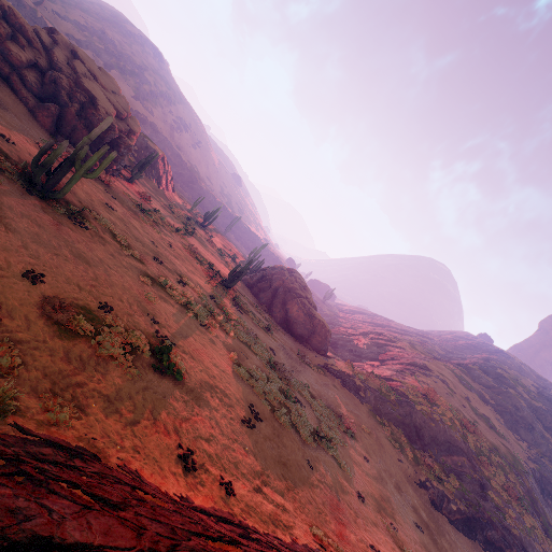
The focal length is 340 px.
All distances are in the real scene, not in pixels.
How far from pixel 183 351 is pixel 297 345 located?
20.5m

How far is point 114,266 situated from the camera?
13.1 metres

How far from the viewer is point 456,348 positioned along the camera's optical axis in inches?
2853

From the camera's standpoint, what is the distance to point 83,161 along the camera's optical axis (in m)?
20.9

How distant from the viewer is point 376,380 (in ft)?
111

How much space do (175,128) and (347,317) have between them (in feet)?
180

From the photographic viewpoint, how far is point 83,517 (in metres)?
3.43

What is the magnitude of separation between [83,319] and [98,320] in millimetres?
732

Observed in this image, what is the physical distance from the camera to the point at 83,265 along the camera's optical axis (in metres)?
11.2

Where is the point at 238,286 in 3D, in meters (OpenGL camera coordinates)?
(-3.53, -0.96, -32.07)

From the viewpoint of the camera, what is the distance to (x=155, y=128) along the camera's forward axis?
6516 cm

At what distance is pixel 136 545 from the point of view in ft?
10.8

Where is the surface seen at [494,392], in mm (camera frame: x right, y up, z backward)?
(33636, -17839, -53903)

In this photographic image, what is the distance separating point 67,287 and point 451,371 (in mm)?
54094

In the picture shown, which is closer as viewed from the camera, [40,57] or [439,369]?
[40,57]

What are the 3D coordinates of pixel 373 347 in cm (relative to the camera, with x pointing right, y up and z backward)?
(1507, -1089, -5361)

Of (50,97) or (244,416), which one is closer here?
(244,416)

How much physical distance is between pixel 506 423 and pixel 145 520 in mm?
58338

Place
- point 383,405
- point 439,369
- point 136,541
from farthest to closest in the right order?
point 439,369 → point 383,405 → point 136,541

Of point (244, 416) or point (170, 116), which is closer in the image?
point (244, 416)

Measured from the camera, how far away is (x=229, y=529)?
633 cm

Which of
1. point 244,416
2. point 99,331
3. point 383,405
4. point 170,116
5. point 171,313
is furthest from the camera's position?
point 170,116

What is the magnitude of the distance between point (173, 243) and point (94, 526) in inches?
871
